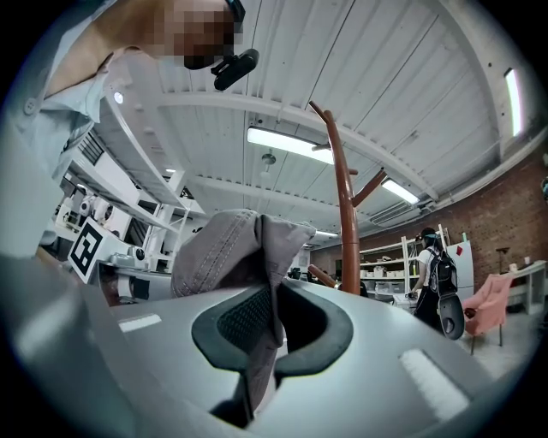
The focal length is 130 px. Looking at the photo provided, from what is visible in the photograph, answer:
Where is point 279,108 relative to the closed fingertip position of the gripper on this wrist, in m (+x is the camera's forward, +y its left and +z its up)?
(1.086, -0.052, 1.263)

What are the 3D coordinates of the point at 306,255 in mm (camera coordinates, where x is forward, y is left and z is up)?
(4915, -1208, -1537)

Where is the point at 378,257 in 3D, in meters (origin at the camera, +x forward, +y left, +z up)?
(3.392, -3.310, -1.329)

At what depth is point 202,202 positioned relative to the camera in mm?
3784

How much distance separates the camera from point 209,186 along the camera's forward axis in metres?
2.937

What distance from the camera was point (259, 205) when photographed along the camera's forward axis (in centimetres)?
382.9

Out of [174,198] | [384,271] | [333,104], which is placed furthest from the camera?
[384,271]

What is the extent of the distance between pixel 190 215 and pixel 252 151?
4.492 metres

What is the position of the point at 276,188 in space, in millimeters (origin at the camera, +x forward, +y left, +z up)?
(2998, -15, 659)

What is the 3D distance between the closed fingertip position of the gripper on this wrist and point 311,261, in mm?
5440

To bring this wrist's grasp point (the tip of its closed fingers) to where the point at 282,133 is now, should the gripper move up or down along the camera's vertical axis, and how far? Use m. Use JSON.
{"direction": "up", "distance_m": 1.019}

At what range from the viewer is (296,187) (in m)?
2.856

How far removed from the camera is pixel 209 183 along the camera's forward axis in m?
2.854

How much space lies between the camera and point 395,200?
8.321 feet

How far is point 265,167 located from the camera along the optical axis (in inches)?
93.26

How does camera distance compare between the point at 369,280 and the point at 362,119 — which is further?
the point at 369,280

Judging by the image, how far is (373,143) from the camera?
57.43 inches

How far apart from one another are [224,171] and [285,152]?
141.1cm

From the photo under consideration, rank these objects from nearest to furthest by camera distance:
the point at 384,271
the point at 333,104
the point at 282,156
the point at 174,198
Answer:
the point at 333,104 < the point at 174,198 < the point at 282,156 < the point at 384,271

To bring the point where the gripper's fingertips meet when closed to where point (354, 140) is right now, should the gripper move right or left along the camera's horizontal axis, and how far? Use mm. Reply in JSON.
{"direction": "right", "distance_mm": 1027}

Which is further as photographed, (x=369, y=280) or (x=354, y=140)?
(x=369, y=280)

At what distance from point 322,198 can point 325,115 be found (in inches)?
113.81

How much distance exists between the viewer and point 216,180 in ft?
9.502

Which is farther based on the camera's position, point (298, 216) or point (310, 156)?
point (298, 216)

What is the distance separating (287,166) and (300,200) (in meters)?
1.144

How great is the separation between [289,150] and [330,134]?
50.80 inches

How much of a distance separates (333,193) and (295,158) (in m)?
1.361
